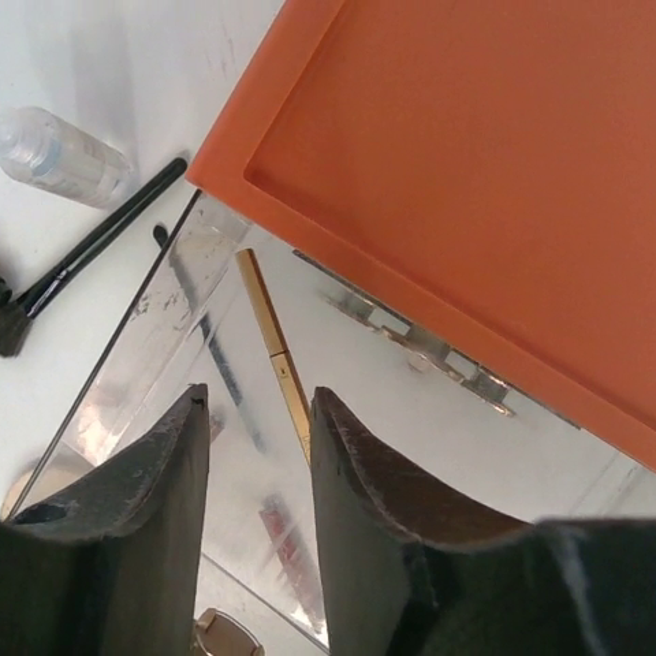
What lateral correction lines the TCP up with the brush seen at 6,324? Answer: Left 17.7 cm.
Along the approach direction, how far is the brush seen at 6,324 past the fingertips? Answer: 17.6 cm.
